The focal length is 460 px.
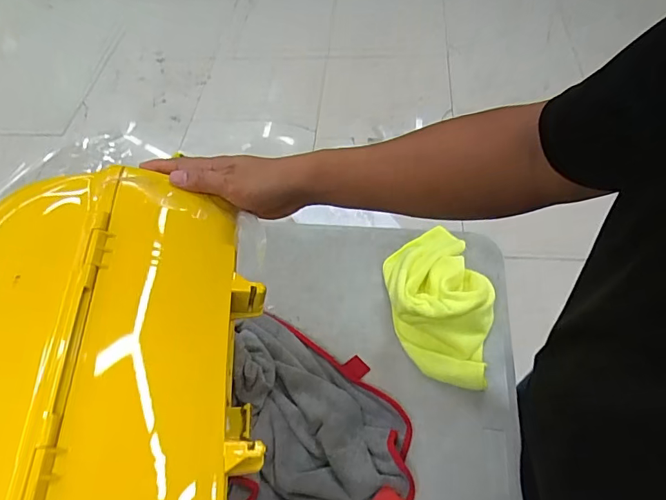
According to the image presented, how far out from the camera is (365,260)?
0.763m

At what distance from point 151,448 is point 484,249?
57.9 cm

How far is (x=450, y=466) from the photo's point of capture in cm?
59.0

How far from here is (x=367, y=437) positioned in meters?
0.602

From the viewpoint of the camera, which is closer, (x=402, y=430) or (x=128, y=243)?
(x=128, y=243)

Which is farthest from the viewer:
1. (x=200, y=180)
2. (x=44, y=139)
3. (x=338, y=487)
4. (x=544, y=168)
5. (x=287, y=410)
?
(x=44, y=139)

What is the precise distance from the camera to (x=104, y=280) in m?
0.363

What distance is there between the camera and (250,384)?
626mm

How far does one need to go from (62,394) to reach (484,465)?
0.501 m

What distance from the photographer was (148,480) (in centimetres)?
30.3

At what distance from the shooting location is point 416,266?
68.5cm

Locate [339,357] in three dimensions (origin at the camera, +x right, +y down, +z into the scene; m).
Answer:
(0.010, 0.158, 0.676)

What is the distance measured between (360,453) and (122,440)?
34.2cm

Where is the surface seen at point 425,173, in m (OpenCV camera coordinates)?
(0.084, -0.069, 0.419)

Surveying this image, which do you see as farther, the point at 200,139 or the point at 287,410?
the point at 200,139

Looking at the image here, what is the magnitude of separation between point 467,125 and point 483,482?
43.9cm

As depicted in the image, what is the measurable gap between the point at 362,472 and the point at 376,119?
1536mm

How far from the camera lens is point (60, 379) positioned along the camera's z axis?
310mm

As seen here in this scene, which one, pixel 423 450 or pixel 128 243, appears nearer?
pixel 128 243

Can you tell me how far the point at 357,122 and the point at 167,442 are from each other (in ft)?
5.538

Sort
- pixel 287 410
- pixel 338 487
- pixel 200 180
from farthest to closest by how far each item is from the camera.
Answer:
pixel 287 410
pixel 338 487
pixel 200 180

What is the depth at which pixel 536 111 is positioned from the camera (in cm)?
38.6

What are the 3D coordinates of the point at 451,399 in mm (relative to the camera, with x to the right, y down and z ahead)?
(164, 206, 635)
